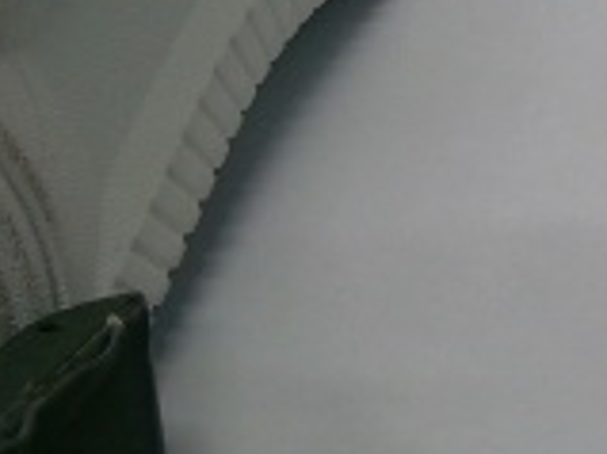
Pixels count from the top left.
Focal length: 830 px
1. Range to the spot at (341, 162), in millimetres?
131 millimetres
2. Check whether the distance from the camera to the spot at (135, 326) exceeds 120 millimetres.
no
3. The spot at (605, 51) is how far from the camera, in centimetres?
12.6 centimetres
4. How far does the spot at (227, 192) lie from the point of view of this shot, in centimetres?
13.5 centimetres
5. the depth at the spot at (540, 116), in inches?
4.8 inches
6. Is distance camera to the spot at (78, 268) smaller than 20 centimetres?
yes
